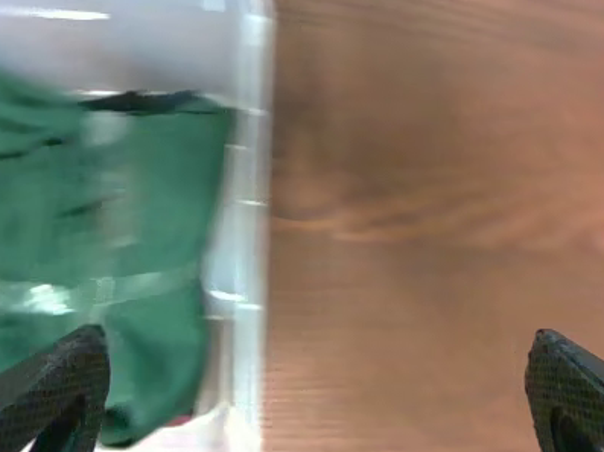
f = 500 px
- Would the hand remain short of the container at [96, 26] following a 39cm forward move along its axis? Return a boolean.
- False
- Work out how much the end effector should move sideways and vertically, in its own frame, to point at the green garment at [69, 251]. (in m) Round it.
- Move the gripper 0.11m to the left and 0.04m down.
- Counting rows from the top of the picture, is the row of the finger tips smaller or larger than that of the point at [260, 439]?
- The row number is smaller for the finger tips.
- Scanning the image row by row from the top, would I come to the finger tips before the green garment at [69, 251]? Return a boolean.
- False.
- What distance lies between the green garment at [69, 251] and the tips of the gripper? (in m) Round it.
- 0.16m away.
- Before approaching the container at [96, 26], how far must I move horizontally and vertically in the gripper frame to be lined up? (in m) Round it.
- In the gripper's frame, pointing the fingers straight at the container at [96, 26] calls for a shift of 0.14m to the left and 0.03m up.
